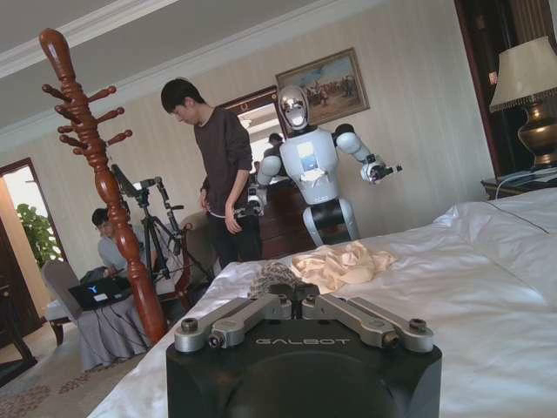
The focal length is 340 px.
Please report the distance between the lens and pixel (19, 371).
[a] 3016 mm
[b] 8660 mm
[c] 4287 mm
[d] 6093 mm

[a]

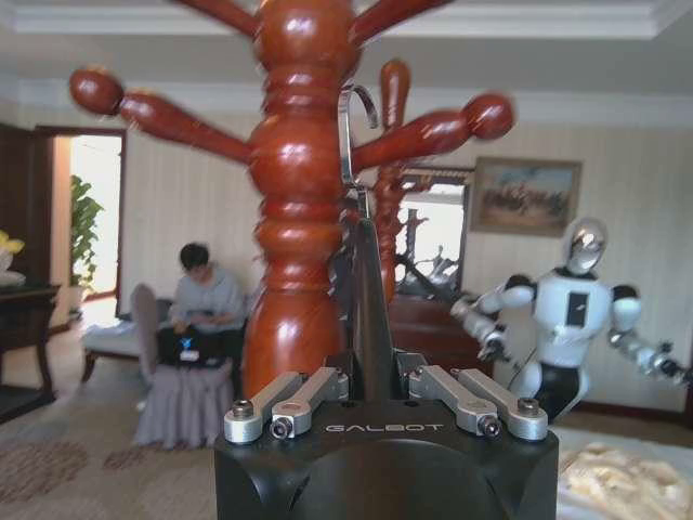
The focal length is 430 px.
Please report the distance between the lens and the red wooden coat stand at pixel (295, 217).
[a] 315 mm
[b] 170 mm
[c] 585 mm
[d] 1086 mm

[a]

